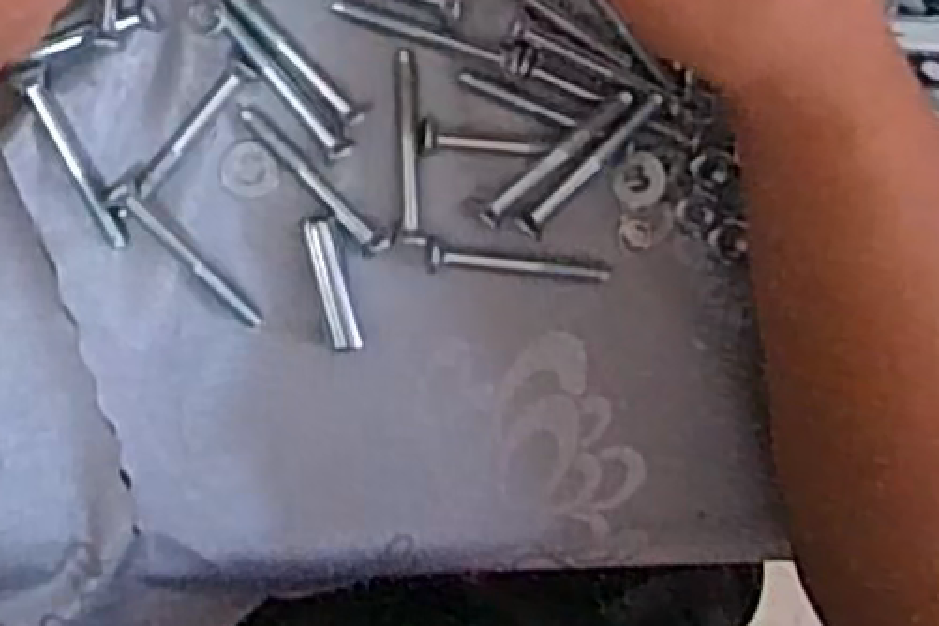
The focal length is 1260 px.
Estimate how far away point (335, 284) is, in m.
0.359
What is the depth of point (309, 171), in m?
0.359
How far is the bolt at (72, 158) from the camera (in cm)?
34.8
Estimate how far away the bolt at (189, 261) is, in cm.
35.7
